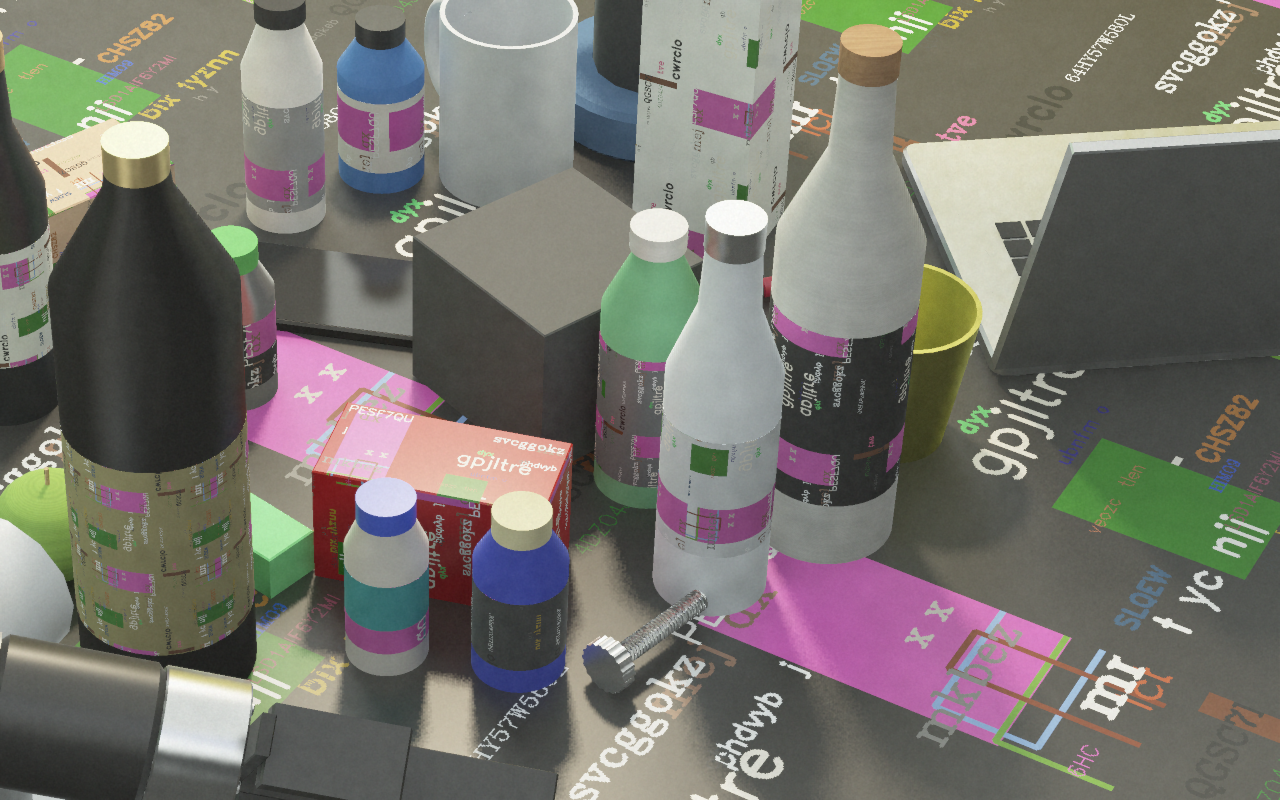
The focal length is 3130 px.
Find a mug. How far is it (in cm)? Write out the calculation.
Location: (502, 92)
Edge pixels: (439, 103), (574, 103)
Size in the image = 574 - 439 = 135 px
Physical size: about 8.1 cm
Depth = focal length * physical size / size in the image = 3130 * 8.1 / 135 = 187.8 cm
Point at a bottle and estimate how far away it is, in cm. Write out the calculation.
Location: (154, 420)
Edge pixels: (58, 406), (245, 397)
Size in the image = sqrt((245 - 58)^2 + (406 - 397)^2) = 187 px
Physical size: about 8.6 cm
Depth = focal length * physical size / size in the image = 3130 * 8.6 / 187 = 143.9 cm
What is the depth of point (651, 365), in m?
1.63
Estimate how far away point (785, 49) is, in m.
1.81
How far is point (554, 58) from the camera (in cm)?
184.9
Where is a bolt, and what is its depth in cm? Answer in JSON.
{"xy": [620, 656], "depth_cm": 155.8}
